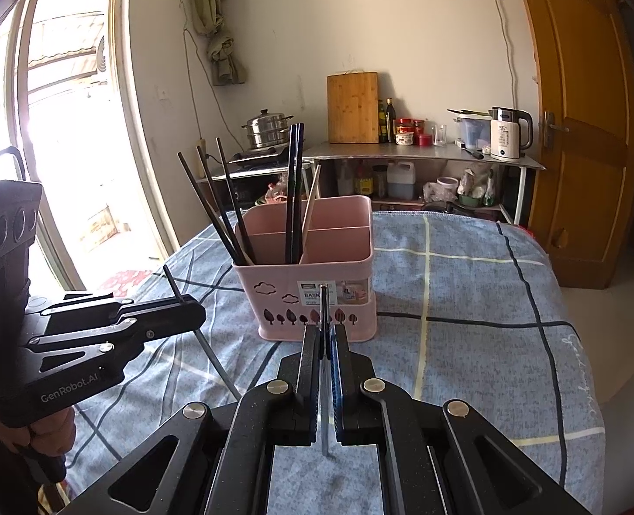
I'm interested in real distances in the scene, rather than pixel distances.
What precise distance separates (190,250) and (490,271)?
0.60 m

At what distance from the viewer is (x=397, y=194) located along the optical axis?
4.790 ft

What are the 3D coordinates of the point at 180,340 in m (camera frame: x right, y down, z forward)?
(-0.187, 0.111, 0.320)

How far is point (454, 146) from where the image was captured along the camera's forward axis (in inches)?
47.25

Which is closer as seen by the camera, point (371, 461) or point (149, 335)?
point (149, 335)

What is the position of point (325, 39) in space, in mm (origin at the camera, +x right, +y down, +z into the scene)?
(43, -1298, 1210)

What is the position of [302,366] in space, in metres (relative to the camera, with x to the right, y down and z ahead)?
(-0.005, 0.038, 0.087)

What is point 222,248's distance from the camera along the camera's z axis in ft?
1.79

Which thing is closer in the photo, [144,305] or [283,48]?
[144,305]

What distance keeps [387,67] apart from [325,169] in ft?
2.35

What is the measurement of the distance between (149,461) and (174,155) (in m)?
1.55

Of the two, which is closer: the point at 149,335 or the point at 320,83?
the point at 149,335

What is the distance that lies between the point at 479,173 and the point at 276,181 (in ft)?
3.62

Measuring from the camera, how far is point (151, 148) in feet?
3.68

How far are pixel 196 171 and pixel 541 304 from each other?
5.359 ft

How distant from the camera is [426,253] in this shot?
423 mm

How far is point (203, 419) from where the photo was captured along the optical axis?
0.197 ft

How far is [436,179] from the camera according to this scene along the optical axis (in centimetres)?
143.1

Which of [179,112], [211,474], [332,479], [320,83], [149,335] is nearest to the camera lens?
[211,474]

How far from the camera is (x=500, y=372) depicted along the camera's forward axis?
8.31 inches

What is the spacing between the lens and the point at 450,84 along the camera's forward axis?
111.7 cm

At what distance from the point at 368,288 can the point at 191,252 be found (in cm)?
44.6

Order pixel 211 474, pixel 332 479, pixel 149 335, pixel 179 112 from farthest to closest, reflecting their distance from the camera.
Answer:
pixel 179 112, pixel 332 479, pixel 149 335, pixel 211 474
